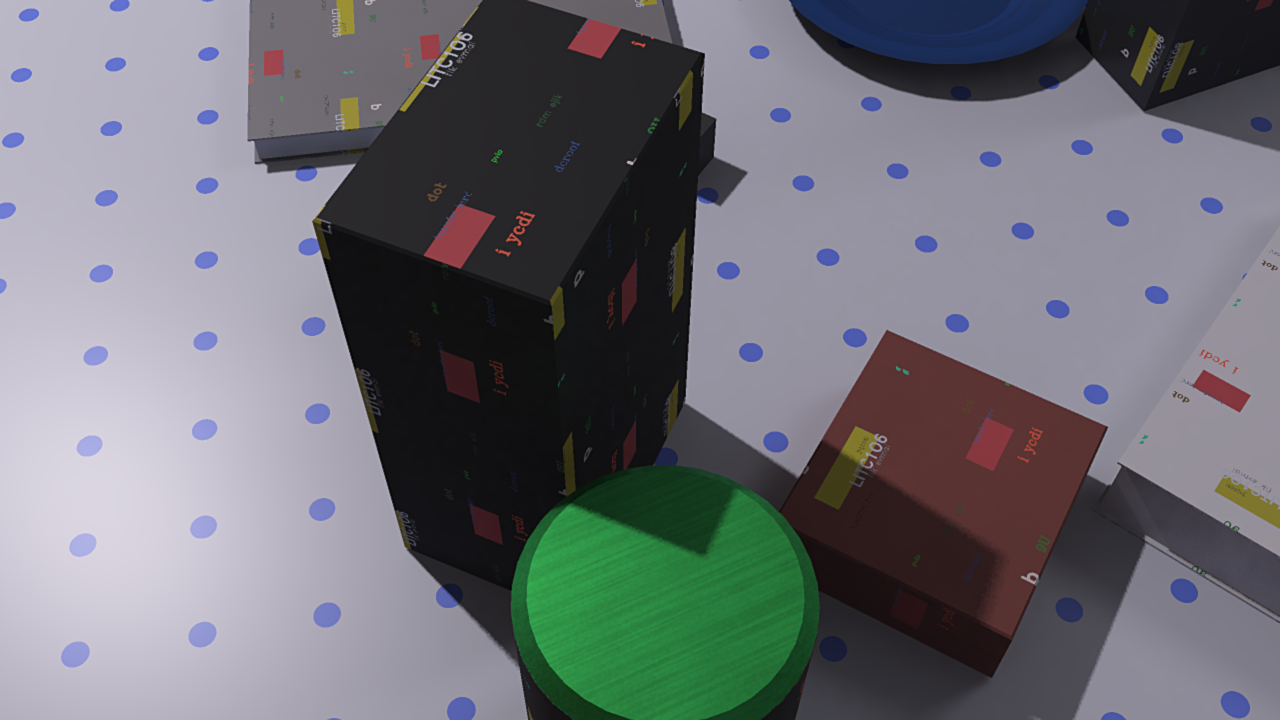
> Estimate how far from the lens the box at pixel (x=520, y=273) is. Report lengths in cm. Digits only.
31.2
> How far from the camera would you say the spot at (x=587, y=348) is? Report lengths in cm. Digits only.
34.7
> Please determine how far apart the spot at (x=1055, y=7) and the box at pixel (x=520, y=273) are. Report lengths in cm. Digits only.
37.5
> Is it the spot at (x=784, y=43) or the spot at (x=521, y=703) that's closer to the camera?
spot at (x=521, y=703)
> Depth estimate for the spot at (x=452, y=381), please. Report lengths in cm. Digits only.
35.4
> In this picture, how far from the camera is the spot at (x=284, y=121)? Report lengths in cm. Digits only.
55.2
